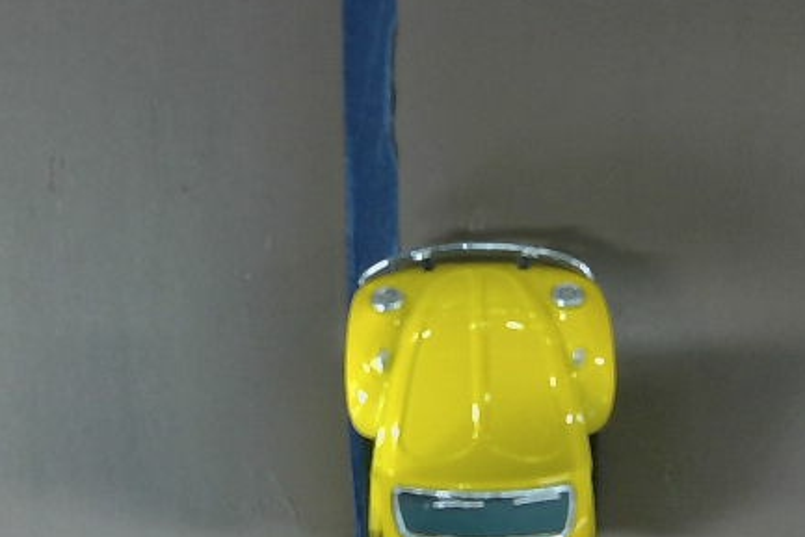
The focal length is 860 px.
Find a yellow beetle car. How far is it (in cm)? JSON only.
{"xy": [480, 352], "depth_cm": 13.9}
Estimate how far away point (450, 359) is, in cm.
13.9
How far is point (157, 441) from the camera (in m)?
0.18
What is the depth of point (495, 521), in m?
0.13
